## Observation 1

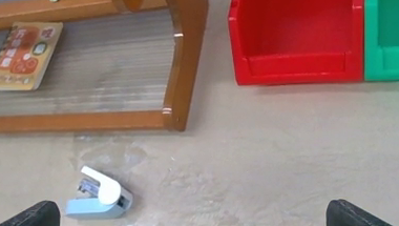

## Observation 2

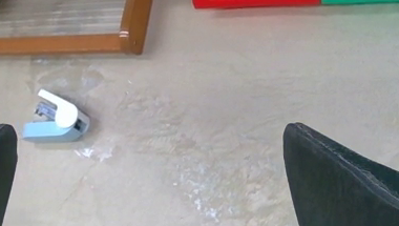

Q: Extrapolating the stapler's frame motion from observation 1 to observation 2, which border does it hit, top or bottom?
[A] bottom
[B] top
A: [B]
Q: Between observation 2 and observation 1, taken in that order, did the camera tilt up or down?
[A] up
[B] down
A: [A]
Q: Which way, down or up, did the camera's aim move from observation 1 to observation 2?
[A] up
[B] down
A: [B]
